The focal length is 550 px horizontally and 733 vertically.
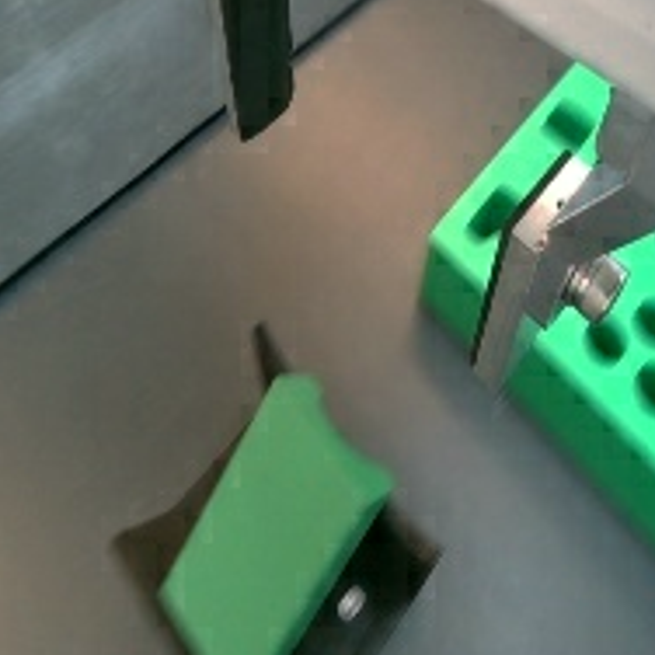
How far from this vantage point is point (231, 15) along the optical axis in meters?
0.139

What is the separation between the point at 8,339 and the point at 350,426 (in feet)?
0.738

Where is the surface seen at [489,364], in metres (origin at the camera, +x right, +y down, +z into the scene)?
(0.038, 0.006, 0.128)

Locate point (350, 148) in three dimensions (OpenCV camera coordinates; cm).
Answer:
(1.8, -10.3, 41.5)

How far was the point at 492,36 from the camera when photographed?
462 mm

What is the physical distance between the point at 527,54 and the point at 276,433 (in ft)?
1.173

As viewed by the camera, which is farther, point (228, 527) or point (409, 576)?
point (409, 576)

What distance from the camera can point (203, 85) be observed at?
0.414 meters

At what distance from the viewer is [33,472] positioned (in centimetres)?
32.2

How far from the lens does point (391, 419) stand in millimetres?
333

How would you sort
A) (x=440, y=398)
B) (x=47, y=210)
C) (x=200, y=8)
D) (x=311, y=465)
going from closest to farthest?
(x=311, y=465), (x=440, y=398), (x=47, y=210), (x=200, y=8)

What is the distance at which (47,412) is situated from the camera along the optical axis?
336 millimetres

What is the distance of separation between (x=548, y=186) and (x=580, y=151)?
0.917ft

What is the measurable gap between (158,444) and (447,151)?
10.29 inches

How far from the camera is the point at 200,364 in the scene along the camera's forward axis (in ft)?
1.142

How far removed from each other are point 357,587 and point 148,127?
280 mm

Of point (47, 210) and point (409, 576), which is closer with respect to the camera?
point (409, 576)

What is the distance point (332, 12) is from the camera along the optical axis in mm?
461

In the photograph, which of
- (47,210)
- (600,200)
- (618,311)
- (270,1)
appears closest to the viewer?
(600,200)

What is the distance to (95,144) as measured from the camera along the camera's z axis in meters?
0.382

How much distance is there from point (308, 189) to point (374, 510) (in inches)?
8.52

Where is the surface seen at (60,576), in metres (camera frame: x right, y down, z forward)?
(-0.146, 0.102, 0.300)

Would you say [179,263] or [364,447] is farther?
[179,263]
